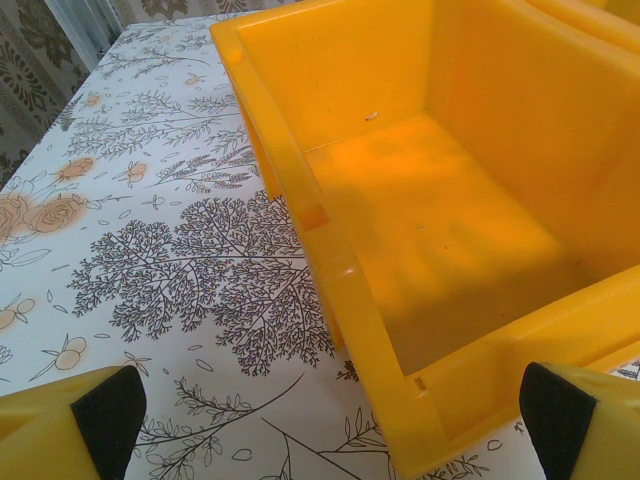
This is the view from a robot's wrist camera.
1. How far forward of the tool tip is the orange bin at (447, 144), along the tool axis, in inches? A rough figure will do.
6in
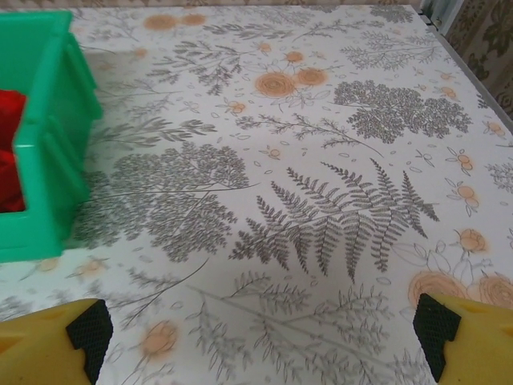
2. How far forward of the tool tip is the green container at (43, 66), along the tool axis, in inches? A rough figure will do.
6in
